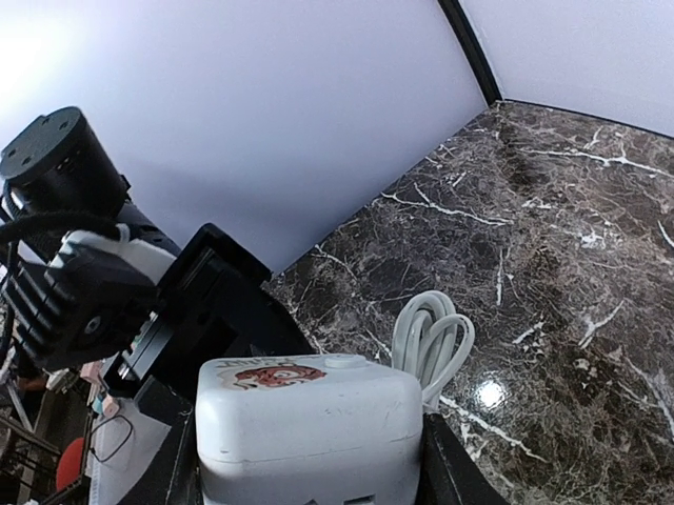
> The socket at [311, 411] is how far from the camera? Tell me briefly.
It's about 7.3 cm away.
> Let me know the depth of the surface at [116, 344]. Tell me briefly.
10.9 cm.
> Would you say the surface at [133, 80] or the surface at [191, 321] is farther from the camera? Tell me briefly.
The surface at [133, 80], by depth.
> how far between the socket at [311, 411] and the surface at [133, 80]
Tell me briefly.
Around 62.0 cm.
